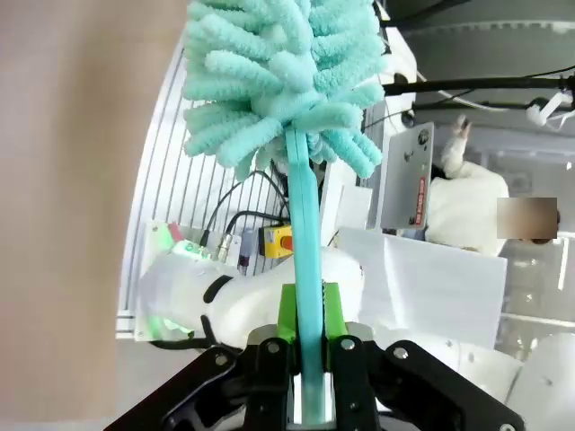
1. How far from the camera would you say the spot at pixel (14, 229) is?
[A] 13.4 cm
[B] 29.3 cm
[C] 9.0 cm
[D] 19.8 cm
[B]
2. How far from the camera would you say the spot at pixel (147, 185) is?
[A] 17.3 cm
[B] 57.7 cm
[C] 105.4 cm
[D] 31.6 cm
[B]
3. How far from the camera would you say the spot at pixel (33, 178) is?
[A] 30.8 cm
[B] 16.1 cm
[A]
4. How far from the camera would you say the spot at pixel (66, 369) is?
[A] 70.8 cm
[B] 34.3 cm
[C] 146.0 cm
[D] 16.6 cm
[B]
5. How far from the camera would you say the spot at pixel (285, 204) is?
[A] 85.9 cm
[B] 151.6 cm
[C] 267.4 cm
[A]
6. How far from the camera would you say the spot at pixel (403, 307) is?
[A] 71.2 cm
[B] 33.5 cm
[A]
